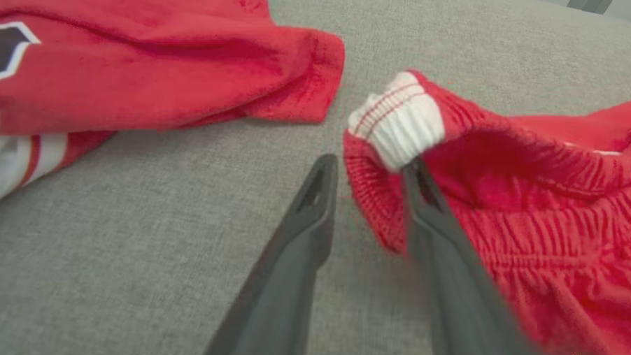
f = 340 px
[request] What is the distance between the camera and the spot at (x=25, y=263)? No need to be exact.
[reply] 147 mm
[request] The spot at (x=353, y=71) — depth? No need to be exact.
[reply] 207 mm
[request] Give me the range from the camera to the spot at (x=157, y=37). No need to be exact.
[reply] 155 mm
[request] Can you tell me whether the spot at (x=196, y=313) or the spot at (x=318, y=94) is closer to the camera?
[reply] the spot at (x=196, y=313)
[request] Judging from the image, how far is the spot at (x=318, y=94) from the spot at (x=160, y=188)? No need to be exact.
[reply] 88 mm
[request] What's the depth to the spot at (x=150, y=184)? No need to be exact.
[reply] 164 mm
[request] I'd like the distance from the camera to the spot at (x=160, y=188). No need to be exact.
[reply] 163 mm
